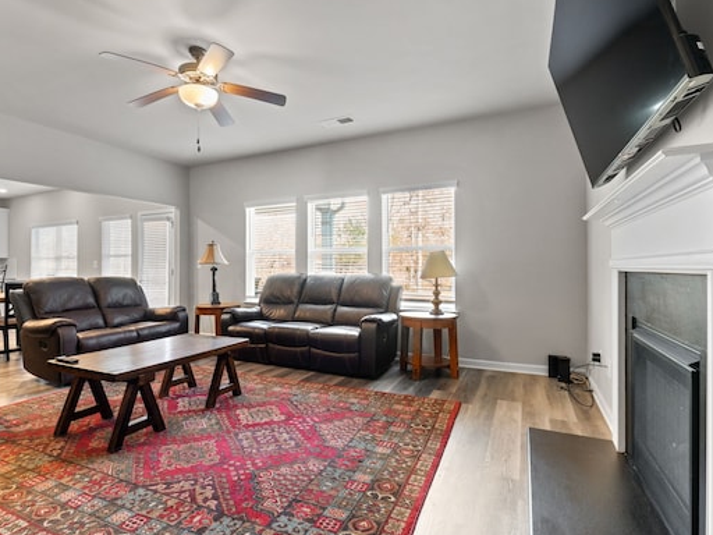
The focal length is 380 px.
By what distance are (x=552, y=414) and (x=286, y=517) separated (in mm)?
2079

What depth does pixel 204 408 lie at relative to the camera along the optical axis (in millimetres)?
2816

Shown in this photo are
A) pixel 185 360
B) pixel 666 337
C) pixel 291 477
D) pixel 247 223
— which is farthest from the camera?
pixel 247 223

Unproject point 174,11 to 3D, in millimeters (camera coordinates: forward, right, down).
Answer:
(2300, -1135, -1589)

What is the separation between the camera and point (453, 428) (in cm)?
254

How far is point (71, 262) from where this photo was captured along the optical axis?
730 cm

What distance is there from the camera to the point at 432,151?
433 cm

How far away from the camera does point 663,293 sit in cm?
162

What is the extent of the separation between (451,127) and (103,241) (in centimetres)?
636

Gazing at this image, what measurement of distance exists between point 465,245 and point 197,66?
3046 millimetres

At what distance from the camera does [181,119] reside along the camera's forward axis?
159 inches

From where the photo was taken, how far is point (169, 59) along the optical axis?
2.83 m

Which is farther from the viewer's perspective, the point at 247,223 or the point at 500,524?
the point at 247,223

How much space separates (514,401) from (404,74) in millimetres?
2824

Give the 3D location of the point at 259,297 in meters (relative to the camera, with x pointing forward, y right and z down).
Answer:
(5.09, -1.33, 0.41)

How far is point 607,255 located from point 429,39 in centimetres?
198

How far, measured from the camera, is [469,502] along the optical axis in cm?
175

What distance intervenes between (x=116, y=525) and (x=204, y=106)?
2610 millimetres

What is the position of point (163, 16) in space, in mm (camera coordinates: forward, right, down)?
(2336, -1224, -1589)

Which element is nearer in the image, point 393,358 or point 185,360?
point 185,360

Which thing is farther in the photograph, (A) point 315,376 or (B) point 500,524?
(A) point 315,376

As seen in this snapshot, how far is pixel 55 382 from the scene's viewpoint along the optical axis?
133 inches

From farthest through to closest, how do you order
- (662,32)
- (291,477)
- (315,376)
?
(315,376), (291,477), (662,32)
